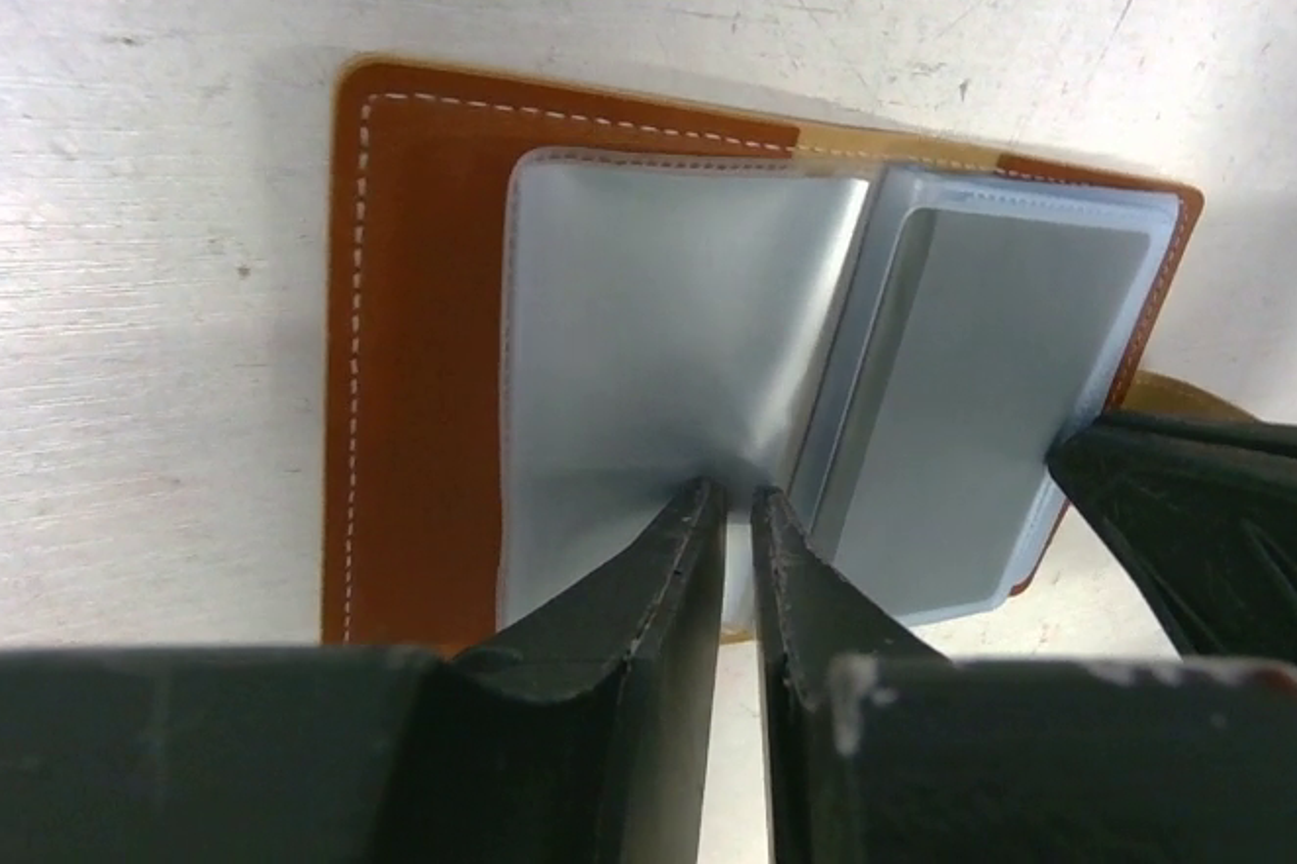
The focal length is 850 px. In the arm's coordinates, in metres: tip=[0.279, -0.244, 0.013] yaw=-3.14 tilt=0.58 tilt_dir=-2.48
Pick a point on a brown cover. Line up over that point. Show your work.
Brown cover: pixel (435, 124)
Going straight down, the gripper lands at: (722, 484)
Gap right in the image ~ -0.037 m
Gap up in the image ~ 0.067 m
Image right, in the arm's axes = (cos(yaw), sin(yaw)) = (cos(-3.14), sin(-3.14)) = (-1.000, -0.002)
Image up, in the arm's axes = (-sin(yaw), cos(yaw)) = (0.002, -1.000)
Move = gap right * image right + gap up * image up = -0.037 * (-1.000, -0.002) + 0.067 * (0.002, -1.000) = (0.037, -0.067) m
New position = tip + move = (0.279, -0.244) + (0.037, -0.067) = (0.316, -0.311) m
Distance to move = sqrt(0.037**2 + (-0.067)**2) = 0.077 m
Lined up to begin with (within 0.02 m)? 0.077 >= 0.02, so no
